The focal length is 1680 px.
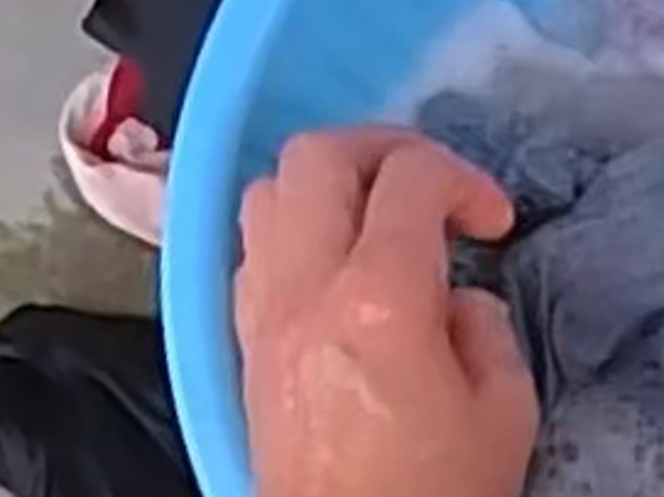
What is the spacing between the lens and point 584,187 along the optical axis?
544mm

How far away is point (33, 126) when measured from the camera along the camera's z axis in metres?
1.14

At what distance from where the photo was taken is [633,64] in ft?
1.99

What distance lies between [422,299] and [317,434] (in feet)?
0.14

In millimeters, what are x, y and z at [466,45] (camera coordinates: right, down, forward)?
(48, -73, 597)

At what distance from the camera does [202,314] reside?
19.88 inches

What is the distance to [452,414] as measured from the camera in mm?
441

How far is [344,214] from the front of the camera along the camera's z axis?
0.47m

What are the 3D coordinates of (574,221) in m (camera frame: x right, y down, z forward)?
(0.078, -0.009, 0.538)

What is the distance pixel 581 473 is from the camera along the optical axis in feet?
1.86

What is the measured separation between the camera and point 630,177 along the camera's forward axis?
53.7cm

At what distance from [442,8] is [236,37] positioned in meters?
0.10

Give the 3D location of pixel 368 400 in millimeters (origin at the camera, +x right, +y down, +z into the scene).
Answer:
(10, 39, 435)

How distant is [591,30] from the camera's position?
2.021 ft

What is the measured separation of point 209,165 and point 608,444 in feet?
0.55

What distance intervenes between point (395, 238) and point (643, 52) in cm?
18.8
